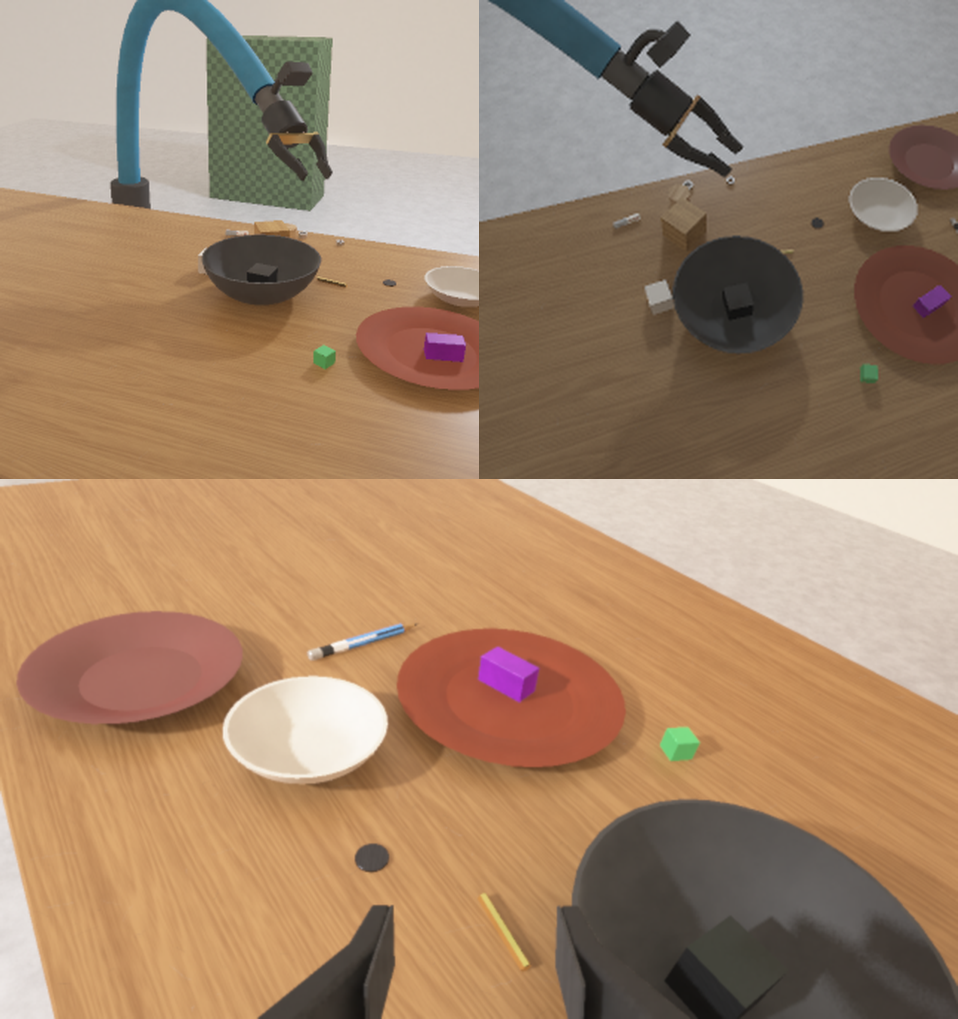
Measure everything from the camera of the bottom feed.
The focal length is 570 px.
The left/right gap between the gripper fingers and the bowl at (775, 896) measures 18 cm to the right.
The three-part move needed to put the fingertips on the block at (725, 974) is 12 cm to the right, 8 cm down and 11 cm forward.
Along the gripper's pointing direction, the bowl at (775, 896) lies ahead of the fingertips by 17 cm.
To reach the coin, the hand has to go left.
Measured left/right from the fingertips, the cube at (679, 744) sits 16 cm to the right.
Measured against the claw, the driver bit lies right.
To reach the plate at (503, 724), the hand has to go right.
